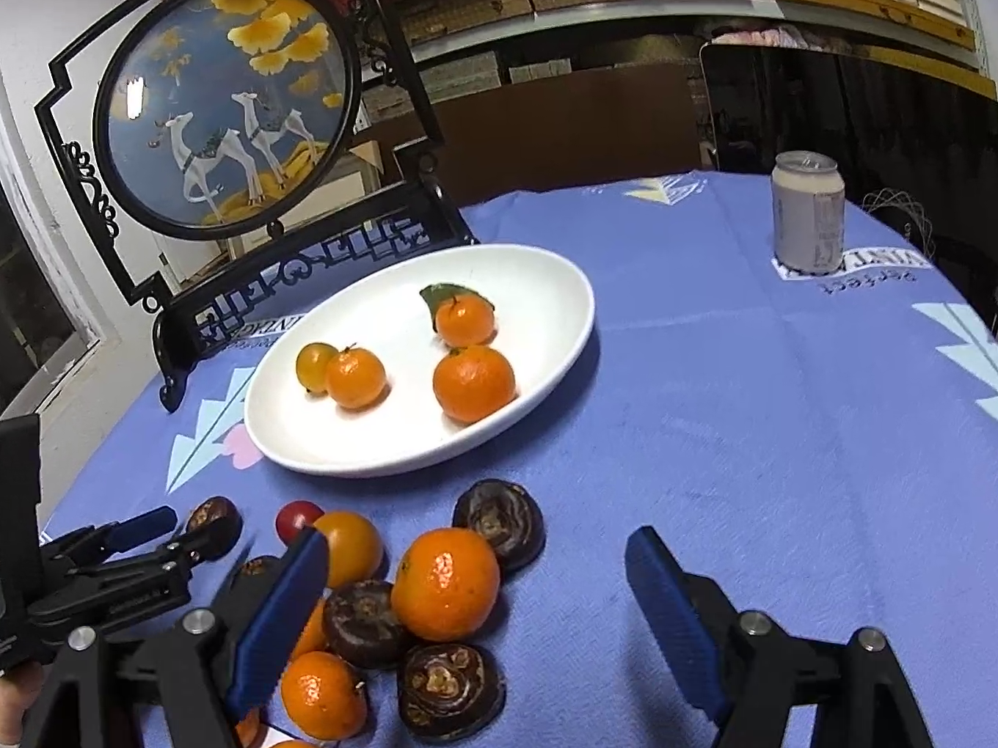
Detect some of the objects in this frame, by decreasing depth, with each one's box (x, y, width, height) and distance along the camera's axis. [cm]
white oval plate: [244, 244, 350, 233], 31.9 cm
orange tangerine: [434, 293, 61, 55], 29.5 cm
orange tangerine: [324, 347, 63, 63], 27.9 cm
orange tangerine: [433, 345, 83, 78], 23.3 cm
silver can: [772, 151, 73, 124], 23.3 cm
red cherry tomato: [275, 500, 49, 46], 21.5 cm
orange tangerine: [391, 527, 109, 115], 14.7 cm
orange tangerine: [280, 651, 88, 90], 13.4 cm

